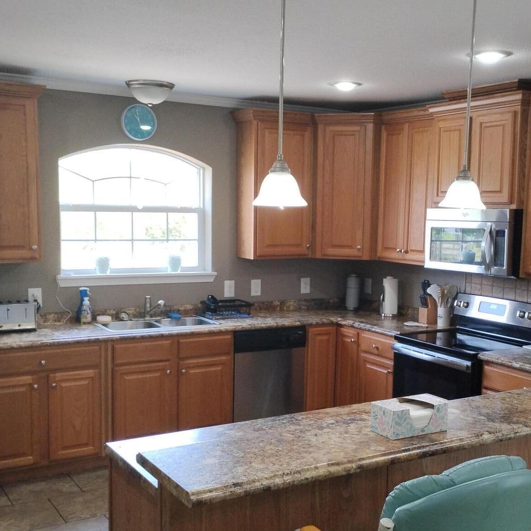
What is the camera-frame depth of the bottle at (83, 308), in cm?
519.4
